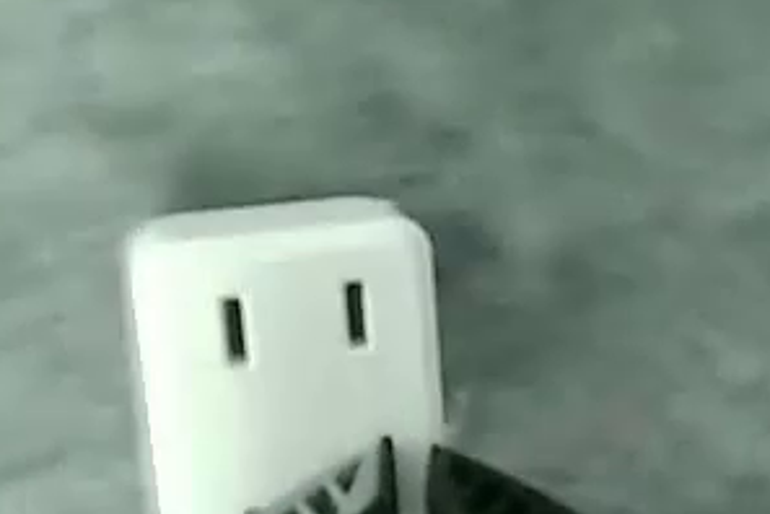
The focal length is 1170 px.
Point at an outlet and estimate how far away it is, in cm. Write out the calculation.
Pixel: (283, 320)
Opposite edges: (143, 439), (441, 420)
Apparent size = √((441 - 143)² + (439 - 420)²) = 299 px
Actual size ≈ 3.2 cm
Depth = focal length × actual size / apparent size = 1170 × 3.2 / 299 = 12.5 cm
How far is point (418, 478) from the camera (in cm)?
12.9
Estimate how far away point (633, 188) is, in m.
0.137
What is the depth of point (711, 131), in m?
0.136
